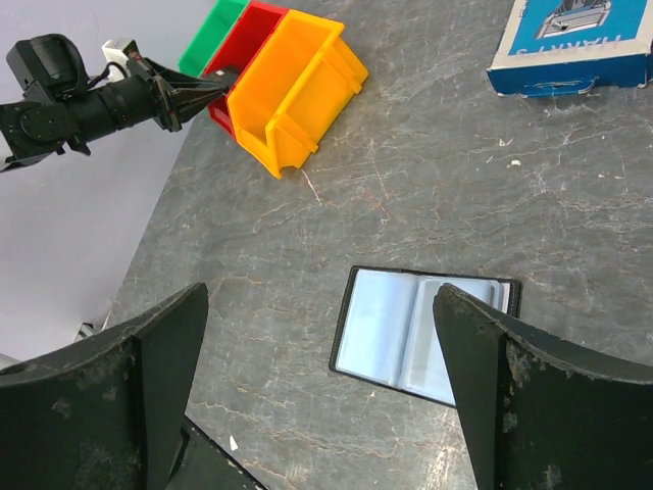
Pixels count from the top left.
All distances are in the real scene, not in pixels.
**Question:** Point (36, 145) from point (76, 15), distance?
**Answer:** Roughly 13.8 inches in a straight line.

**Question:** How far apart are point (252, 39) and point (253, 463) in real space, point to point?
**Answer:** Somewhere around 22.3 inches.

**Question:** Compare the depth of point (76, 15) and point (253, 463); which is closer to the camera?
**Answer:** Point (253, 463).

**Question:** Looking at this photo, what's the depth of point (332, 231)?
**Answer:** Roughly 17.3 inches from the viewpoint.

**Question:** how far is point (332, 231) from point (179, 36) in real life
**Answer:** I'd say 22.9 inches.

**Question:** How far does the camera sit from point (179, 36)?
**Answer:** Roughly 30.1 inches from the viewpoint.

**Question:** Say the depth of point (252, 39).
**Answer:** 23.5 inches.

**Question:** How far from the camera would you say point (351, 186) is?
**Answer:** Around 17.6 inches.

